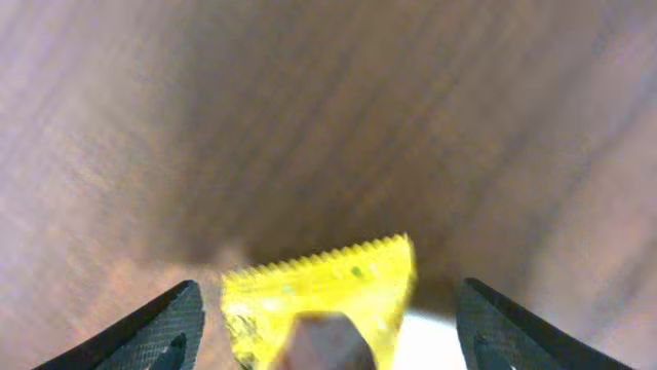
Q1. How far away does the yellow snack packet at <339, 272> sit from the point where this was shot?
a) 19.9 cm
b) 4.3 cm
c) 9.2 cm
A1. c)

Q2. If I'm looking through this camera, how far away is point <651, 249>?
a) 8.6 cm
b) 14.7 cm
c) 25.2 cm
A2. a)

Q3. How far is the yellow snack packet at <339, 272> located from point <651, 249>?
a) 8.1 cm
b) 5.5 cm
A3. a)

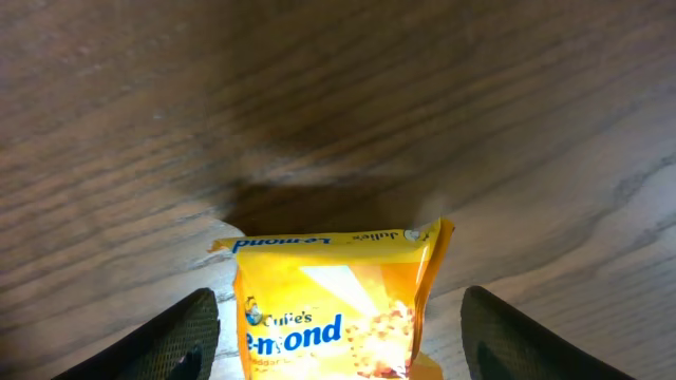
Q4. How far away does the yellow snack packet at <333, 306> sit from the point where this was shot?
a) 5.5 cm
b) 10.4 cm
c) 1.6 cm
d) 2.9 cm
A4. b)

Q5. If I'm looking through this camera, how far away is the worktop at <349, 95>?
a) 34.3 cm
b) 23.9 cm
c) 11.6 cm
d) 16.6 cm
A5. c)

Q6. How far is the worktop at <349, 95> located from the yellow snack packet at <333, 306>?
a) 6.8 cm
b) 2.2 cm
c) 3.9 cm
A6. a)

